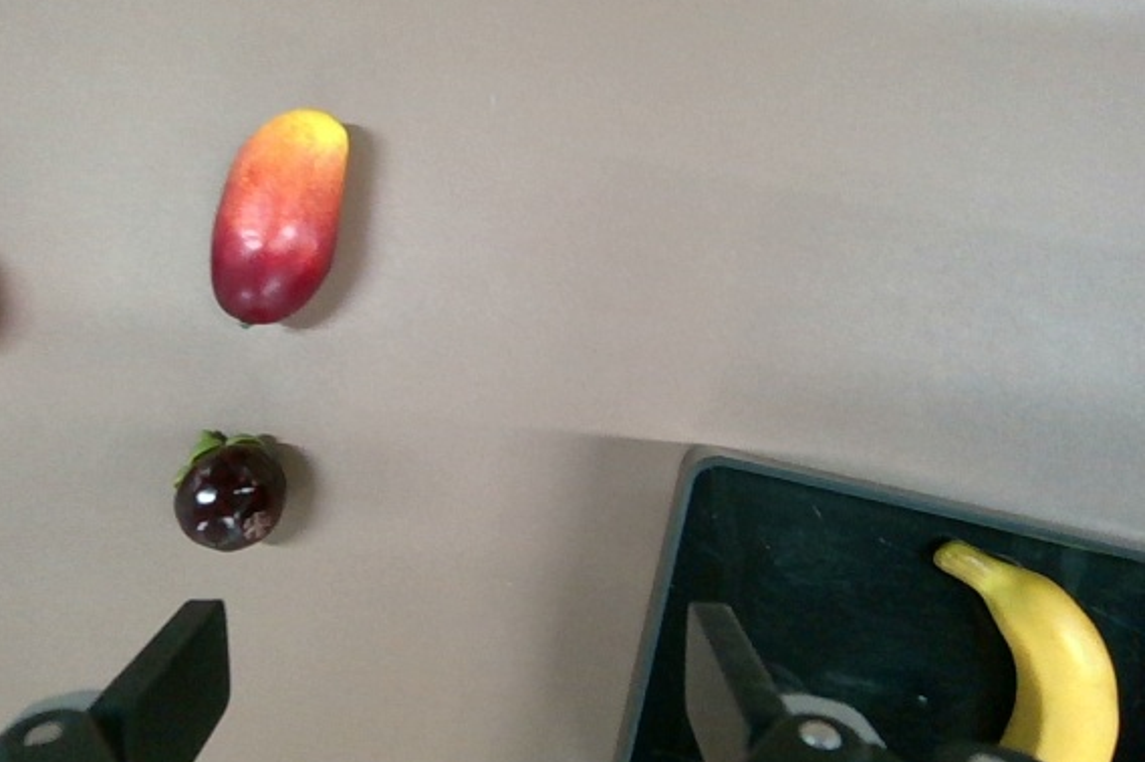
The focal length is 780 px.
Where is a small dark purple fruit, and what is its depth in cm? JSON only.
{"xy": [230, 490], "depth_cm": 42.0}
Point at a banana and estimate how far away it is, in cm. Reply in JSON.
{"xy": [1057, 676], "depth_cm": 37.4}
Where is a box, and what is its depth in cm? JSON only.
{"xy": [841, 603], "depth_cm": 42.2}
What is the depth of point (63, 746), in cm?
10.1
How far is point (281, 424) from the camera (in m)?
0.47
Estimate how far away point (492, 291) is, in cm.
44.6
